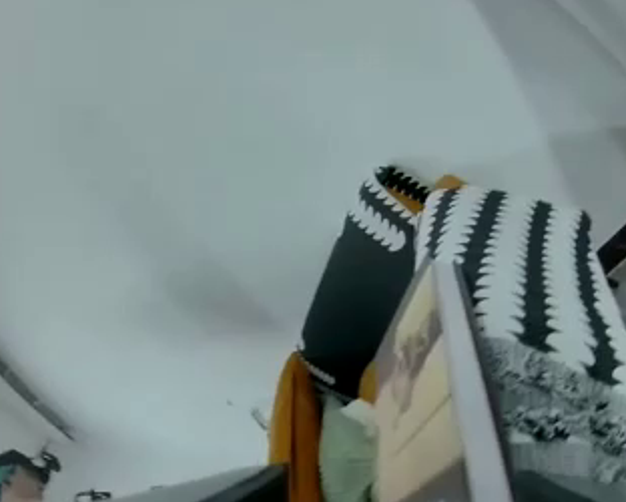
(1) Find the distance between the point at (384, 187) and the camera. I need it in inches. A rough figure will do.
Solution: 21in
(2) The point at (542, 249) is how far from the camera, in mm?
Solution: 273mm
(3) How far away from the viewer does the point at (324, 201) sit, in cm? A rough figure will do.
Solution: 63cm
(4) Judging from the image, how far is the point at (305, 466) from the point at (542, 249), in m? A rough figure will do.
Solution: 0.61m
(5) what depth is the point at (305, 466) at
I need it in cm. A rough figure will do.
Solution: 55cm
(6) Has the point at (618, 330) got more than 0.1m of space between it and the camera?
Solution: Yes
